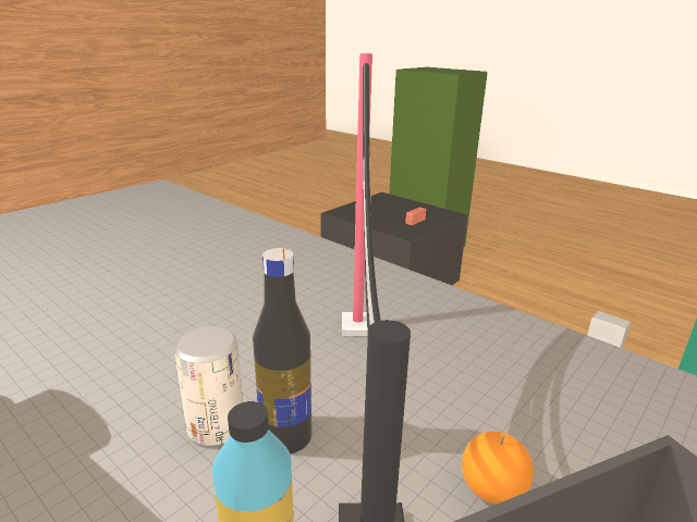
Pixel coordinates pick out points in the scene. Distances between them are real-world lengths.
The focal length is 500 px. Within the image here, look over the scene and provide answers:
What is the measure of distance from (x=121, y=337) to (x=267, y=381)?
0.353 m

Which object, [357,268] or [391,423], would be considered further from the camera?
[357,268]

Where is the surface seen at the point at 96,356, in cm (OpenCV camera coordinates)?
(-35.9, 13.6, 71.6)

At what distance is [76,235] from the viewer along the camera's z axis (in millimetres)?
1116

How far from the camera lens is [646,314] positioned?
2286 millimetres

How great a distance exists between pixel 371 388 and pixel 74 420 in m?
0.443

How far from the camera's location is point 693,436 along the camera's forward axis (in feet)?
1.950

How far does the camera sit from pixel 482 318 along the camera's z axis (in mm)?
829

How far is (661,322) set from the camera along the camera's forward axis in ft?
7.311

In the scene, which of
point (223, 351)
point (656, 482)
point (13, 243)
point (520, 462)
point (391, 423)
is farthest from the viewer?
point (13, 243)

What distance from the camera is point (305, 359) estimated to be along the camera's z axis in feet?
1.710

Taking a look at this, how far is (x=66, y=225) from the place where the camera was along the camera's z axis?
116.8cm

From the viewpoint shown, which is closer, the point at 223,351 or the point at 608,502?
the point at 608,502

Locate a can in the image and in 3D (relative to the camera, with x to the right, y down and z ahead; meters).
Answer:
(208, 382), at (-0.146, 0.127, 0.526)

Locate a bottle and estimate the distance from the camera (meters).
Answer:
[253,470], 0.375 meters

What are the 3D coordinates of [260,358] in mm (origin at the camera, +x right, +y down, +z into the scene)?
(-89, 99, 511)

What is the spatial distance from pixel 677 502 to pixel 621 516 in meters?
0.039

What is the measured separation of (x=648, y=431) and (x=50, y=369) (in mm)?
773

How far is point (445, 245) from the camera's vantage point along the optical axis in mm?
2327
